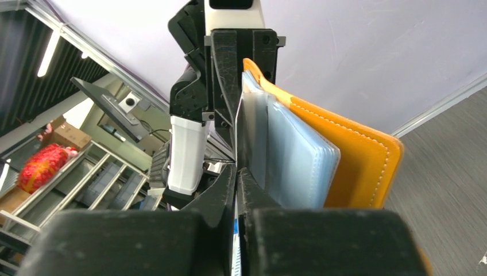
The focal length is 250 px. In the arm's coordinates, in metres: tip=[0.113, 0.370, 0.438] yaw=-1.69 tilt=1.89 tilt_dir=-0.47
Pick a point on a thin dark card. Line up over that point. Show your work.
Thin dark card: at (243, 132)
Spot straight below the gripper: below the picture
Gap right in the picture ≈ 0.019 m
Gap up in the picture ≈ 0.011 m
Picture right, in the arm's axes = (cos(yaw), sin(yaw)) = (cos(-1.69), sin(-1.69)) = (-0.119, -0.993)
Picture up, in the arm's axes = (-sin(yaw), cos(yaw)) = (0.993, -0.119)
Move = gap right × picture right + gap up × picture up = 0.019 × (-0.119, -0.993) + 0.011 × (0.993, -0.119) = (0.009, -0.020) m
Target = tip + move = (0.113, 0.370) + (0.009, -0.020) = (0.122, 0.350) m
Length of the move = √(0.009² + (-0.020)²) = 0.022 m
Lined up to begin with (within 0.02 m)? 0.022 ≥ 0.02, so no
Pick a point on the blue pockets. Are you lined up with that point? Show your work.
Blue pockets: at (295, 156)
Spot straight below the gripper: below the picture
Gap right in the picture ≈ 0.038 m
Gap up in the picture ≈ -0.035 m, ignoring height (the point only appears above the landing spot because of the viewpoint)
Picture right, in the arm's axes = (cos(yaw), sin(yaw)) = (cos(-1.69), sin(-1.69)) = (-0.119, -0.993)
Picture up, in the arm's axes = (-sin(yaw), cos(yaw)) = (0.993, -0.119)
Move = gap right × picture right + gap up × picture up = 0.038 × (-0.119, -0.993) + (-0.035) × (0.993, -0.119) = (-0.039, -0.034) m
Target = tip + move = (0.113, 0.370) + (-0.039, -0.034) = (0.074, 0.336) m
Length of the move = √((-0.039)² + (-0.034)²) = 0.052 m
Lined up (within 0.02 m)? 0.052 ≥ 0.02, so no
